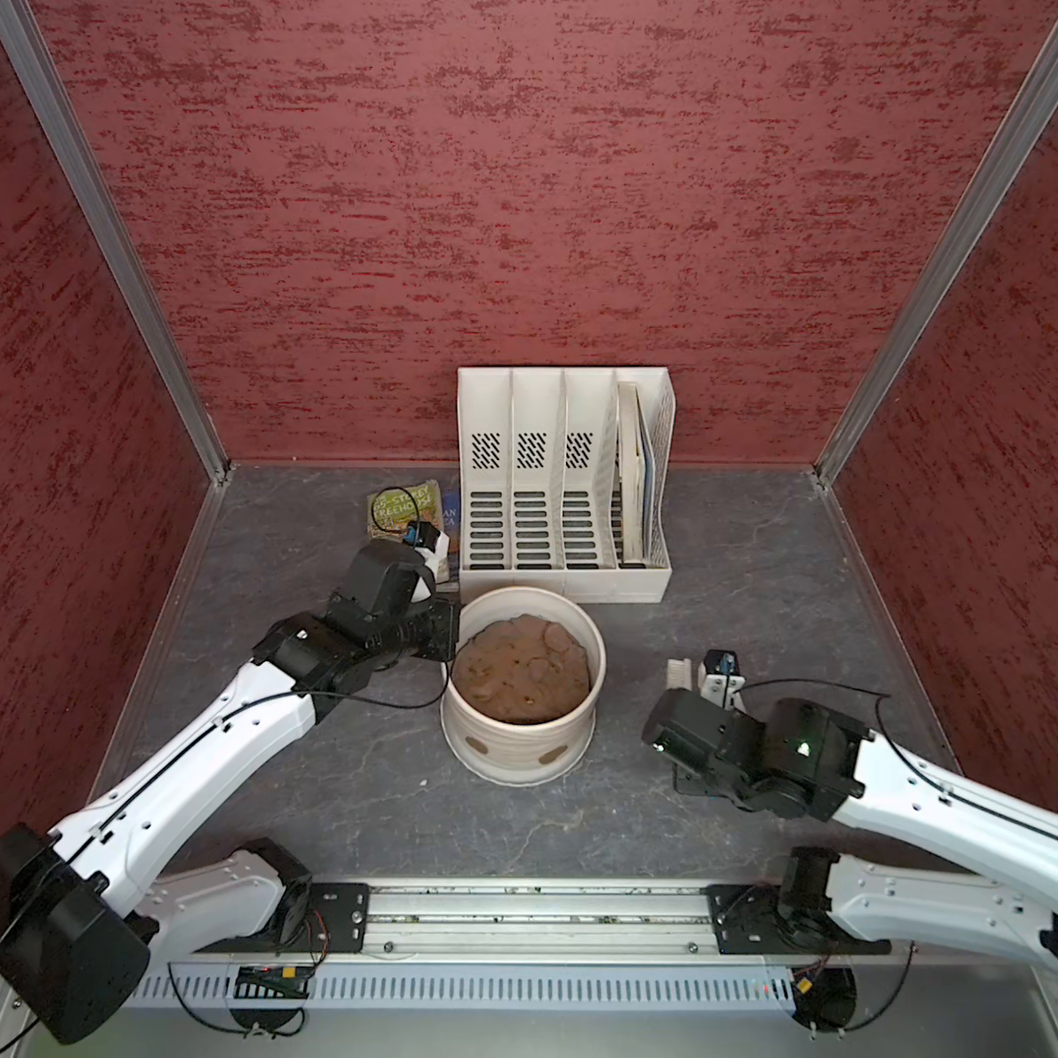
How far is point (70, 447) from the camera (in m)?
0.84
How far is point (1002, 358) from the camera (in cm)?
85.5
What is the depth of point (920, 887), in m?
0.58
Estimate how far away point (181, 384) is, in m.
1.10
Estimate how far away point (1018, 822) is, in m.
0.44
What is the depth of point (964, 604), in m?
0.92
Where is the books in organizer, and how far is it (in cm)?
(637, 465), 91.8 cm
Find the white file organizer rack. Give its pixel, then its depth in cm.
(567, 475), 116.4 cm
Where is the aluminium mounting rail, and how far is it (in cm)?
(419, 931), 75.3 cm
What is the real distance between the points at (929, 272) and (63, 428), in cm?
123.3
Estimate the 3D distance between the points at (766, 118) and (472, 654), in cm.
78.3
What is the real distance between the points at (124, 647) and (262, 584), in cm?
21.7
